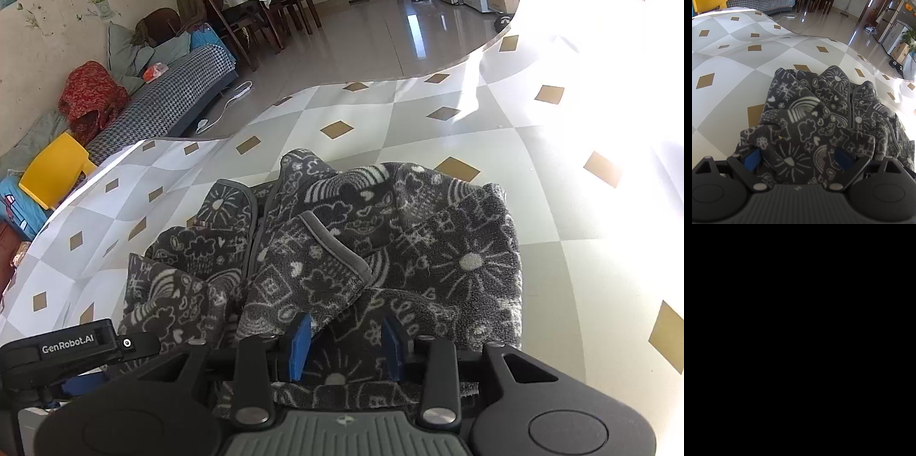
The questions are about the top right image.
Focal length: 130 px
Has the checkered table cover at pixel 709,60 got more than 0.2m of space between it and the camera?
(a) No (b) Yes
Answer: b
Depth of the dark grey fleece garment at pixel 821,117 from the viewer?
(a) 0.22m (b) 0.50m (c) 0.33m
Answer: a
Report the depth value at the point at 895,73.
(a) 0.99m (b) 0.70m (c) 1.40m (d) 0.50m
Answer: c
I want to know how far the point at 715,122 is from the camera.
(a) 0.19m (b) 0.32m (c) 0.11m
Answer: a
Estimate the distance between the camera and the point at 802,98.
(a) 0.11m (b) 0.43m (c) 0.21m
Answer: c
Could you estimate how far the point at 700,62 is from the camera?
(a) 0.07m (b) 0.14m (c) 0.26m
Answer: c
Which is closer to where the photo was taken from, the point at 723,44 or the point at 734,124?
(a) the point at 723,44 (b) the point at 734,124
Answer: b
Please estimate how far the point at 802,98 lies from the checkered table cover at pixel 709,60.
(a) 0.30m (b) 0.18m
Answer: a
